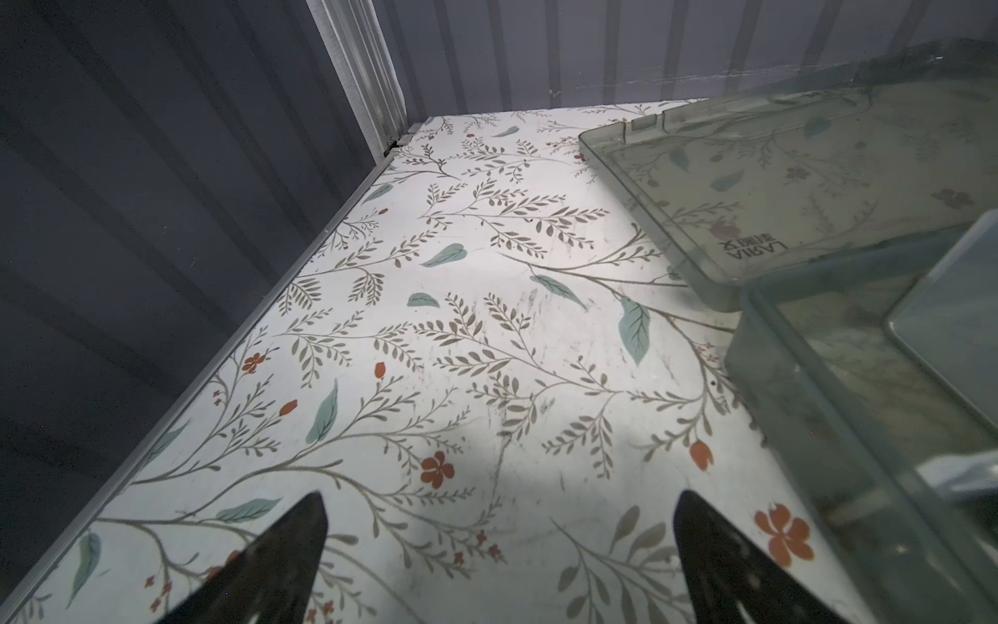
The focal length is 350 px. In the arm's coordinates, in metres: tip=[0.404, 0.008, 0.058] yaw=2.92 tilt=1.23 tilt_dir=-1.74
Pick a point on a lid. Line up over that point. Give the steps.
Lid: pixel (783, 178)
Where the gripper would land: (520, 548)
Offset right in the image ≈ 0.181 m
Offset up in the image ≈ 0.184 m
Image right, in the arm's axes = (cos(yaw), sin(yaw)) = (cos(2.92), sin(2.92)) = (-0.976, 0.220)
Image up, in the arm's axes = (-sin(yaw), cos(yaw)) = (-0.220, -0.976)
Move = offset right × image right + offset up × image up = 0.181 × (-0.976, 0.220) + 0.184 × (-0.220, -0.976) = (-0.217, -0.140) m
Target = tip + move = (0.404, 0.008) + (-0.217, -0.140) = (0.187, -0.132) m
Length of the move = √((-0.217)² + (-0.140)²) = 0.258 m
Lined up before moving (within 0.02 m)? 0.258 ≥ 0.02, so no
